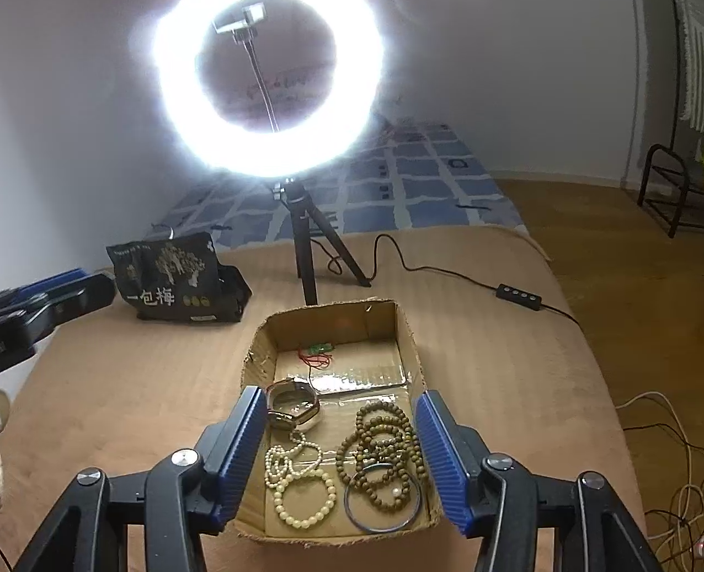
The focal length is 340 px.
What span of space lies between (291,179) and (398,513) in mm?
389

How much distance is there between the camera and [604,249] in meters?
1.08

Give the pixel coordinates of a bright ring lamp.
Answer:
(268, 59)

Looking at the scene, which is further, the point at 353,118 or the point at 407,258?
the point at 407,258

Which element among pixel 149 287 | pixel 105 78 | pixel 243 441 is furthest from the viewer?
pixel 105 78

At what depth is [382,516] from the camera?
250 millimetres

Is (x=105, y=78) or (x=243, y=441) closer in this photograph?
(x=243, y=441)

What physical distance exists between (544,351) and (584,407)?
0.306ft

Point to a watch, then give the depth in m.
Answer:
(297, 404), 0.363 m

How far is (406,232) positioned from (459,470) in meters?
0.58

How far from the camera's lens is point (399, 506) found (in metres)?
0.26

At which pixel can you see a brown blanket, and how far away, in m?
[140,395], 0.395 m

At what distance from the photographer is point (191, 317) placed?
1.623 feet

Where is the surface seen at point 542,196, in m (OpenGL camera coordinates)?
(0.951, 0.458, -1.461)

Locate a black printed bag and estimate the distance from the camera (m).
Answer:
(175, 276), 0.471 m

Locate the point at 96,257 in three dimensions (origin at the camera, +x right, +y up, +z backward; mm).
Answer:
(-651, 82, -686)

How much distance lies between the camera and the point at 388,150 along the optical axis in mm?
1118

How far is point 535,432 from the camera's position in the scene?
11.69 inches

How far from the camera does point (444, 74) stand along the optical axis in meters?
1.31

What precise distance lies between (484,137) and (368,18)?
149.1 cm

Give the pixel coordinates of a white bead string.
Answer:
[291, 454]

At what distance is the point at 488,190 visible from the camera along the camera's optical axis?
0.79 m

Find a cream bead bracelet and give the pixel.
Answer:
(303,500)
